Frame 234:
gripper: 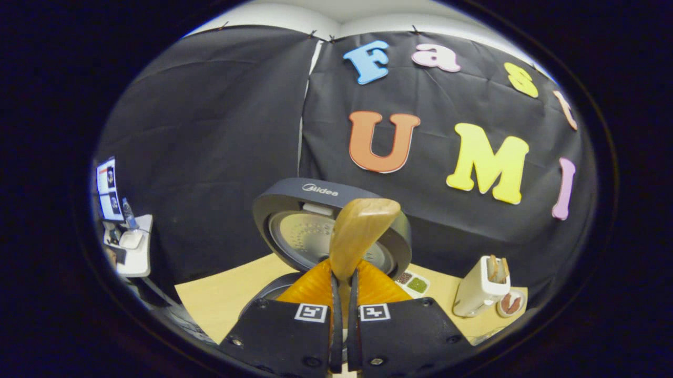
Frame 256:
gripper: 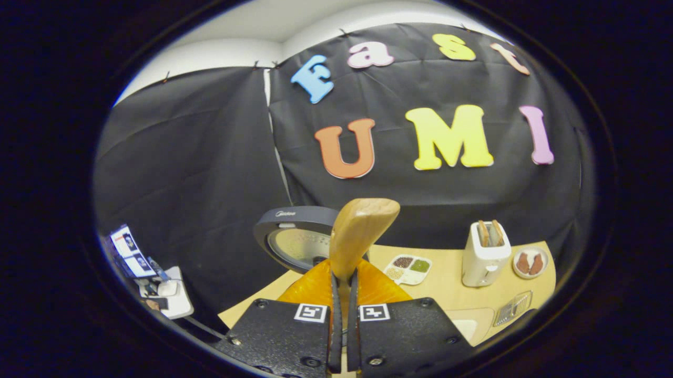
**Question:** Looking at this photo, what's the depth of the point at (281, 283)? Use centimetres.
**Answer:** It's 59.0 cm away.

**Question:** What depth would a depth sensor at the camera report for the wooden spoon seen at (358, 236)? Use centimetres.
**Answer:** The depth is 9.0 cm.

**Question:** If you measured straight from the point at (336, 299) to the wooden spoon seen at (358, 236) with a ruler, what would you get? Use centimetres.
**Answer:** Estimated: 4.4 cm.

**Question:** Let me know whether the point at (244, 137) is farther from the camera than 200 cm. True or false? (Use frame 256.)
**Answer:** False.

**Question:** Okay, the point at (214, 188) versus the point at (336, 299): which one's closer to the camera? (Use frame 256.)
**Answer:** The point at (336, 299) is in front.

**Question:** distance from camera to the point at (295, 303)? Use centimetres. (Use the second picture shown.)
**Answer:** Somewhere near 6.4 cm.

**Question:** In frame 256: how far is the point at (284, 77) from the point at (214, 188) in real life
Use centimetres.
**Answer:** I'd say 90.1 cm.

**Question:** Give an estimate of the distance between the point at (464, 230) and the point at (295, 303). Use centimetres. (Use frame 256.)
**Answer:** Roughly 82.5 cm.

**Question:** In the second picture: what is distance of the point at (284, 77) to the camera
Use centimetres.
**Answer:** 80.1 cm.

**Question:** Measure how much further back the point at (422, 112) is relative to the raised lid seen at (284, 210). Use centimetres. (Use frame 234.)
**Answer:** Around 41.7 cm, I think.

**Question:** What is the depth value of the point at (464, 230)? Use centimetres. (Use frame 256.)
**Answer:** Looks like 60.6 cm.

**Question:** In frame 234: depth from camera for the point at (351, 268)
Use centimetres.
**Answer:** The depth is 10.6 cm.

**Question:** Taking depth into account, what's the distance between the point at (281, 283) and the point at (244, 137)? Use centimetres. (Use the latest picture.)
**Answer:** 83.1 cm or so.

